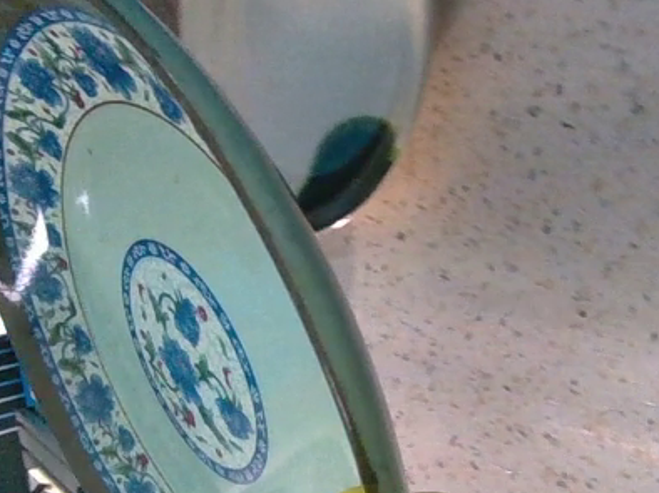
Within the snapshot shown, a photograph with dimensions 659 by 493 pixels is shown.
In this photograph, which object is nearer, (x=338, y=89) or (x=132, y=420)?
(x=132, y=420)

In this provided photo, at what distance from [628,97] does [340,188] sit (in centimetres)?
10.5

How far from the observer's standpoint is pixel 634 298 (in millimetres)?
171

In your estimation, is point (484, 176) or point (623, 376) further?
point (484, 176)

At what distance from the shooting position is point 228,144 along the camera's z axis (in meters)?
0.067

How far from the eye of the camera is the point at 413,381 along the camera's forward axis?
0.245 metres

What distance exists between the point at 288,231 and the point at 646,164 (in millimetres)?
132

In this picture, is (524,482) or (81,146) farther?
(524,482)

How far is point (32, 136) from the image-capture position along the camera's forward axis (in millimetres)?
147

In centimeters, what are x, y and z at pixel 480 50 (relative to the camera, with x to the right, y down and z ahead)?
(4.7, -6.0, 20.0)

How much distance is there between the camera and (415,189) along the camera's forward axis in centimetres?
23.0

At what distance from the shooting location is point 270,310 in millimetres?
112

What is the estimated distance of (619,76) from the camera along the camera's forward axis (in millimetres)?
167

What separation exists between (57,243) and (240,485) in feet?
0.239

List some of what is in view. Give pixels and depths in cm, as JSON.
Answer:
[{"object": "plate", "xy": [146, 311], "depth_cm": 15.2}, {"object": "white dish", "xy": [305, 27], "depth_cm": 26.4}]

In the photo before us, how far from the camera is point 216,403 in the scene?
0.141 m

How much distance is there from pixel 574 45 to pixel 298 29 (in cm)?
12.5

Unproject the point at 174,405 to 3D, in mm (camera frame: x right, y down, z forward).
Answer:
(-36, 37, 156)
